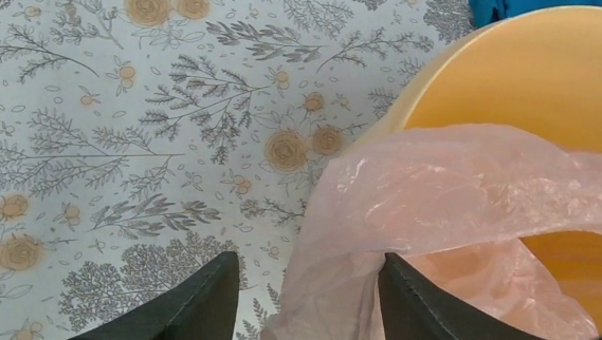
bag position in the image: (459,189)
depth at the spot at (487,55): 21.8 cm
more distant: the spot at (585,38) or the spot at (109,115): The spot at (109,115)
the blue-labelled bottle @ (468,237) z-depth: Can't see any blue-labelled bottle
